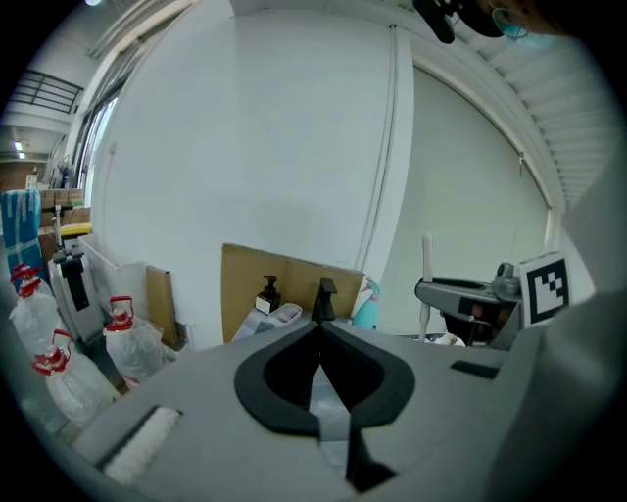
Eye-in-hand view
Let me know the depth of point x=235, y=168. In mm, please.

516 millimetres

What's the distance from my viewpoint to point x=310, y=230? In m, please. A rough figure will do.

0.58 metres

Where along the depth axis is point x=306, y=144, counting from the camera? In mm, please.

511 millimetres

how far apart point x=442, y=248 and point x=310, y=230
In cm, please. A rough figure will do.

83 centimetres

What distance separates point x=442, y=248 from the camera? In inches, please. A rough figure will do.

30 inches

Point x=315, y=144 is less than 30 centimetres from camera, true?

nope

